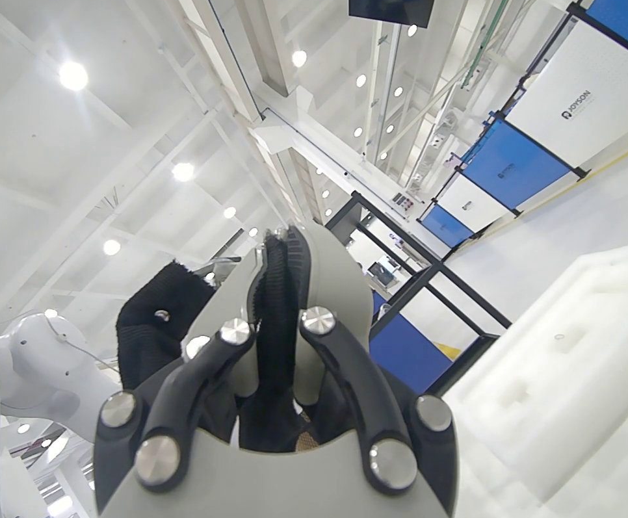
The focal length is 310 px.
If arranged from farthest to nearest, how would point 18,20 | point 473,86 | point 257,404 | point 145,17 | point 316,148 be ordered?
1. point 473,86
2. point 316,148
3. point 145,17
4. point 18,20
5. point 257,404

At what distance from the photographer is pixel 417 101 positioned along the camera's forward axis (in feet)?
17.943

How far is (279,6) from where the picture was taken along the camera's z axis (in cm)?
284.6

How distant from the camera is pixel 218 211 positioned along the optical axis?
4.428 metres

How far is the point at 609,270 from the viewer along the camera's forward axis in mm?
396

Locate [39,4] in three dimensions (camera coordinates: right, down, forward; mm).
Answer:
(-1724, -1609, 1660)

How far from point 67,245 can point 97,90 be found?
4.990 feet

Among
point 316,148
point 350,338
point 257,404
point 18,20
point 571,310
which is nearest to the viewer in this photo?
point 350,338

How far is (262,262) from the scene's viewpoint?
114mm

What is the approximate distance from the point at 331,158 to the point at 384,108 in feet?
6.298

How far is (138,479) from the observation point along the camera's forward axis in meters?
0.053

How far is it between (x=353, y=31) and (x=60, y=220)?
13.086 ft

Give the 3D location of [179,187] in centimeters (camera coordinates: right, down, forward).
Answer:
(-161.0, -82.9, 356.8)

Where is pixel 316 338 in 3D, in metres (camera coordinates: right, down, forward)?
(0.000, 0.022, 0.084)

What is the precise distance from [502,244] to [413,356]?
223.5 centimetres

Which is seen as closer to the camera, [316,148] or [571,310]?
[571,310]

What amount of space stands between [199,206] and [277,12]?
7.875 ft

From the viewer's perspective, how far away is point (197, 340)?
0.280ft

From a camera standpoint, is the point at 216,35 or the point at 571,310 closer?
the point at 571,310

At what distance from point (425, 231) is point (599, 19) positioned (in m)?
3.042

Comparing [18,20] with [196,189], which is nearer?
[18,20]

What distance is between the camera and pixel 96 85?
7.241 feet

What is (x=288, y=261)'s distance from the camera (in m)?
0.115
